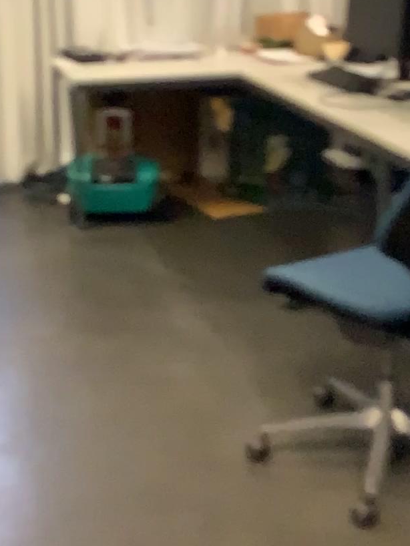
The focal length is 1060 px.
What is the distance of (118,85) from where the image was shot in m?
4.88

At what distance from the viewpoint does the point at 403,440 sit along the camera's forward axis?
291 centimetres

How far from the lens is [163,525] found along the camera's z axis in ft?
8.76

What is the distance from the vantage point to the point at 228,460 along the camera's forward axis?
297 centimetres

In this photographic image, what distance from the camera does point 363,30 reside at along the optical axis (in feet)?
15.4

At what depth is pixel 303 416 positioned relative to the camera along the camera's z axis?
322cm

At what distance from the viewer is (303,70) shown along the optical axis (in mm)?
4673

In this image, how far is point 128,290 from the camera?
4.22 meters

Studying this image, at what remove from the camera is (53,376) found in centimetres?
347
